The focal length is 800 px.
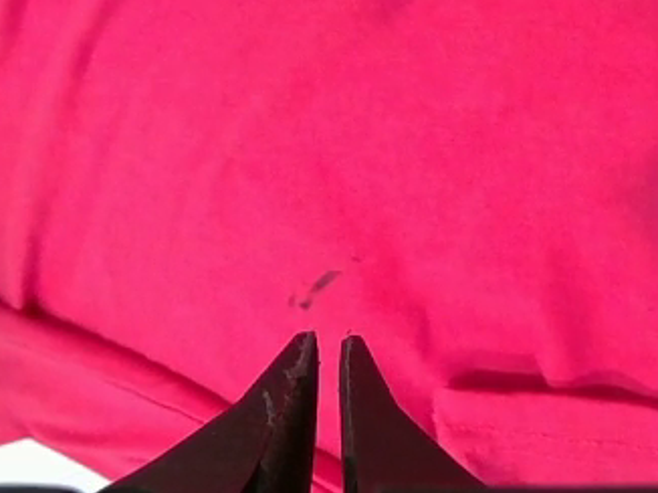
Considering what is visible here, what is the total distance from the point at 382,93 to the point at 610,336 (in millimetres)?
95

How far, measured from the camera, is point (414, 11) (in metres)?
0.215

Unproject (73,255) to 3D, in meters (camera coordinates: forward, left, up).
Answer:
(0.369, 0.117, -0.004)

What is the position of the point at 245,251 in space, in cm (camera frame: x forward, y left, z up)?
(29.5, 3.1, -0.2)

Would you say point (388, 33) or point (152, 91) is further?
point (152, 91)

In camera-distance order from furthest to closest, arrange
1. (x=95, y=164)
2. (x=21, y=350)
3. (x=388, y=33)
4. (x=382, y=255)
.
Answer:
(x=21, y=350) > (x=95, y=164) > (x=382, y=255) > (x=388, y=33)

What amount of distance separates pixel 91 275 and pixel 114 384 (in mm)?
54

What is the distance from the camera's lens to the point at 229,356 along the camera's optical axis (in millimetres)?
329

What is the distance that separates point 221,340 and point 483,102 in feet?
0.533

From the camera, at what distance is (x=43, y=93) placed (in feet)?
1.077

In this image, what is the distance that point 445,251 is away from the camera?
0.241 metres

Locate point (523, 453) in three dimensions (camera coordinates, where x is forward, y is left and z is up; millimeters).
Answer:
(244, -61, -64)

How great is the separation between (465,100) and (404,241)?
0.170 feet

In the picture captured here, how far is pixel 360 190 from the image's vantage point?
0.251 meters

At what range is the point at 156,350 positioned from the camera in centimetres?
36.0

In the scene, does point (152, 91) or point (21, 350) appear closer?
point (152, 91)

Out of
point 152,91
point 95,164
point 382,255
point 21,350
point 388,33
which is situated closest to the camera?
point 388,33

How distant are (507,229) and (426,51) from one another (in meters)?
0.055

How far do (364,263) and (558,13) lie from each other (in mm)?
104

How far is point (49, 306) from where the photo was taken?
402 millimetres

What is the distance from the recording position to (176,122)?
29.0 cm

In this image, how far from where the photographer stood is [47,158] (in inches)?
13.69

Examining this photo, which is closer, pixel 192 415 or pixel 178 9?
pixel 178 9
